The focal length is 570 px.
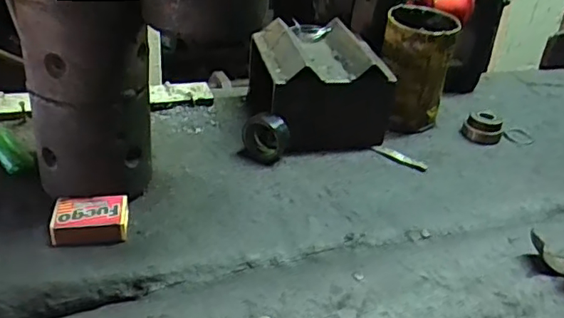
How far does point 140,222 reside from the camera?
1.454ft

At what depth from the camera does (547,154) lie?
23.38 inches

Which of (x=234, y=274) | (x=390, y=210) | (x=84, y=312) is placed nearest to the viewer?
(x=84, y=312)

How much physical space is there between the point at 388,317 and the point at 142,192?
22.5 centimetres

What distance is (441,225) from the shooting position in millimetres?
474

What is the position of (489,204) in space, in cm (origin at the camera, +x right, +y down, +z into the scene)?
(18.5, 4.1, 50.5)

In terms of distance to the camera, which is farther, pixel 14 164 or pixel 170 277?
pixel 14 164

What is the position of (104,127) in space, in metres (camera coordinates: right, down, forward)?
(-0.131, -0.023, 0.419)

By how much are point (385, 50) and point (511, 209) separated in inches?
7.90

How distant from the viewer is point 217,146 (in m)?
0.56

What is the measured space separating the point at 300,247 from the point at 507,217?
18.9cm

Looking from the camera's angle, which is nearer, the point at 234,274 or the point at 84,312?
the point at 84,312

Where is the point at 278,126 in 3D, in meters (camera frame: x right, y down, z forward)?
(-0.003, -0.030, 0.522)

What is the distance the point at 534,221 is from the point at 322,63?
0.781ft

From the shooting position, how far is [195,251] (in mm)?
425

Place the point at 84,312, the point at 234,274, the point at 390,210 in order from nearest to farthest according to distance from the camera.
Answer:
the point at 84,312 → the point at 234,274 → the point at 390,210

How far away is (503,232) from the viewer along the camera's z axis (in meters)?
0.48

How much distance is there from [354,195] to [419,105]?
152 mm

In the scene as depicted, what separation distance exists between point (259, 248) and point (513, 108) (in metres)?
0.41

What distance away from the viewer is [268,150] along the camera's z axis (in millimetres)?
536

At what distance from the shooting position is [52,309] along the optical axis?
385 millimetres

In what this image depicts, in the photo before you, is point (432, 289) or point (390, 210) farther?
point (390, 210)

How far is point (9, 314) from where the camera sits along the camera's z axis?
381 mm
